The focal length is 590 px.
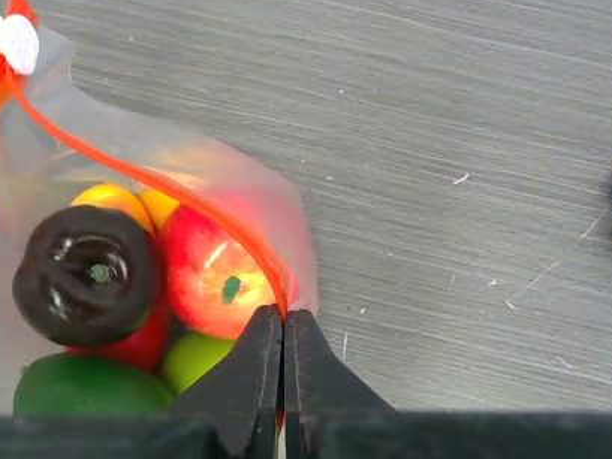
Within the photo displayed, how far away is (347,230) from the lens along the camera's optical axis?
0.39 metres

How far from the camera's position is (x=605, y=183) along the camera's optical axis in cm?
40.0

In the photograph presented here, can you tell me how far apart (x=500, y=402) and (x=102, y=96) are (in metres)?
0.33

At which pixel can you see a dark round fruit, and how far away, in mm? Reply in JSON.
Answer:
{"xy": [90, 274], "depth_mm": 244}

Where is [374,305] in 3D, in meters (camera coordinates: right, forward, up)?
(0.044, 0.377, -0.049)

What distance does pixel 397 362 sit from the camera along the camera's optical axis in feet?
1.21

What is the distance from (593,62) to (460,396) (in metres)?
0.25

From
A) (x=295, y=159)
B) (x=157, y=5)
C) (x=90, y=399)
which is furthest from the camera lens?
(x=157, y=5)

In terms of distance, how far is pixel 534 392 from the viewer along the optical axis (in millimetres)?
366

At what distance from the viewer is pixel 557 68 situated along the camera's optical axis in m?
0.42

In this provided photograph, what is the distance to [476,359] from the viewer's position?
14.57 inches

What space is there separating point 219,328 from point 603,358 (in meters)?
0.26

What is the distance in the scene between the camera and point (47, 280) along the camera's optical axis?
0.24 m

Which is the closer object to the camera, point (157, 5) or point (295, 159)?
point (295, 159)

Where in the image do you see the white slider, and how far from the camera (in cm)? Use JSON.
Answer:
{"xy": [5, 41], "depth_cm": 15.6}

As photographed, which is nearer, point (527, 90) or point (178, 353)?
point (178, 353)

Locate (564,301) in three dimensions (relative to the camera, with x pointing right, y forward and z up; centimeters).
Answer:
(16.7, 38.0, -4.6)

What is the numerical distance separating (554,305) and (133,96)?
0.32 metres

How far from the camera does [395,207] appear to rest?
393 millimetres
